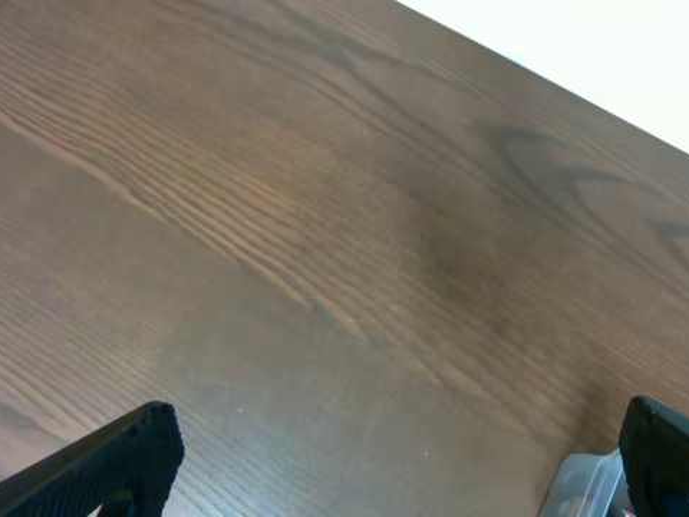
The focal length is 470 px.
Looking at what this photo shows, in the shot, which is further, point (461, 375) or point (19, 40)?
point (19, 40)

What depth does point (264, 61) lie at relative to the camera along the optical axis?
1.648ft

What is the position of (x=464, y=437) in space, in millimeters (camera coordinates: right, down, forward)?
(101, 151, 384)

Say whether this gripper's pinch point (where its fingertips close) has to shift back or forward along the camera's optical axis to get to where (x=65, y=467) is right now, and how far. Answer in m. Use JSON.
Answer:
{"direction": "back", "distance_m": 0.025}

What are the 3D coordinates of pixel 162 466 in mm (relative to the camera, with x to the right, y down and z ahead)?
(-35, 40, 94)

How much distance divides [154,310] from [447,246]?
26.9 cm

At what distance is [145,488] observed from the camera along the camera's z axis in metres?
0.088

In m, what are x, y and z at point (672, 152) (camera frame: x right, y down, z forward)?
(0.350, -0.113, 0.463)

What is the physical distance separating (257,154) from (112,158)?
137 millimetres

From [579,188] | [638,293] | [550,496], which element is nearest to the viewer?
[550,496]

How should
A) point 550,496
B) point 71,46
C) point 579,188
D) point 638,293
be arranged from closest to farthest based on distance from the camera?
point 550,496, point 638,293, point 579,188, point 71,46

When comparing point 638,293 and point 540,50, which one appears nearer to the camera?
point 638,293

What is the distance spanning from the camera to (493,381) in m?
0.398

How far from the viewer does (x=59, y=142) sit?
47.4cm

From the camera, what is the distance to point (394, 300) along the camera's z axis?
1.382 feet

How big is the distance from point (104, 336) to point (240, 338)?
0.115m

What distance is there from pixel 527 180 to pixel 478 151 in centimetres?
5.7

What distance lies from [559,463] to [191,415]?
1.015 feet

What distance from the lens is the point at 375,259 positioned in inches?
17.05

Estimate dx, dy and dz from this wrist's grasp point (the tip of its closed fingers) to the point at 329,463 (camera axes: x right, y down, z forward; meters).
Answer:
(-0.020, 0.133, 0.287)

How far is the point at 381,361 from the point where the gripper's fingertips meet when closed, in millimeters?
316

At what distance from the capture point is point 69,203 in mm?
454

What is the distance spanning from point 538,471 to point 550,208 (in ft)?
0.797

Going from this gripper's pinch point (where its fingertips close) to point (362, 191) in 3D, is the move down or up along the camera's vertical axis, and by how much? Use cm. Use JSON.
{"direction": "up", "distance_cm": 9.9}

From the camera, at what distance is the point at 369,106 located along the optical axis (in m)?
0.484

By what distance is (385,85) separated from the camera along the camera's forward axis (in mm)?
492

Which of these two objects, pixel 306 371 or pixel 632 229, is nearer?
pixel 306 371
